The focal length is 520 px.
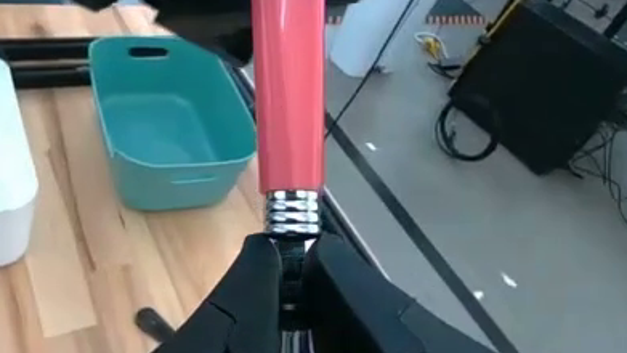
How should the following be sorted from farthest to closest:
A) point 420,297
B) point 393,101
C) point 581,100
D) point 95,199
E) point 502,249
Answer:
point 393,101, point 581,100, point 502,249, point 420,297, point 95,199

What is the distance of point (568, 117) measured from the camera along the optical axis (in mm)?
2291

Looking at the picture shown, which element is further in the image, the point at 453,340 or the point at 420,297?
the point at 420,297

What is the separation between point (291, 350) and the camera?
0.315 feet

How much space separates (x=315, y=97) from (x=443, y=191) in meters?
2.108

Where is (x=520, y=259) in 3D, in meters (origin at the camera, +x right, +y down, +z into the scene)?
(0.750, 0.303, 2.016)

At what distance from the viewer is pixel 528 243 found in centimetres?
209.9

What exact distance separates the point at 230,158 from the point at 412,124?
6.440 feet

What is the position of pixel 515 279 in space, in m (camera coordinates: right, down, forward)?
(0.701, 0.363, 1.929)

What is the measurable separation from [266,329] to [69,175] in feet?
1.619

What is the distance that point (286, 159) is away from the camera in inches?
3.97

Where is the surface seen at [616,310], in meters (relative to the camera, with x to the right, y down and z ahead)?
(1.073, 0.478, 2.000)

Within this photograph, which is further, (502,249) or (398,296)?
(502,249)

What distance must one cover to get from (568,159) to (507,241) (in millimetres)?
570

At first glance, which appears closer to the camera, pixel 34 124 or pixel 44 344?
pixel 44 344

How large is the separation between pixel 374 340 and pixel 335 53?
260.0cm

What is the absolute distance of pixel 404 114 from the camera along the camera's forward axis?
2.468 metres

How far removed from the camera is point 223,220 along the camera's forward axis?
53.1cm

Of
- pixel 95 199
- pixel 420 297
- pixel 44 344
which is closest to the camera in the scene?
pixel 44 344

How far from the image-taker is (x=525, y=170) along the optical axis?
245.2cm

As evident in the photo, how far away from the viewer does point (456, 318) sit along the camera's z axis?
1.708 metres

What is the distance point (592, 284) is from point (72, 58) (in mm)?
2032

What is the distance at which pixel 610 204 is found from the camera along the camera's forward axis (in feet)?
8.187
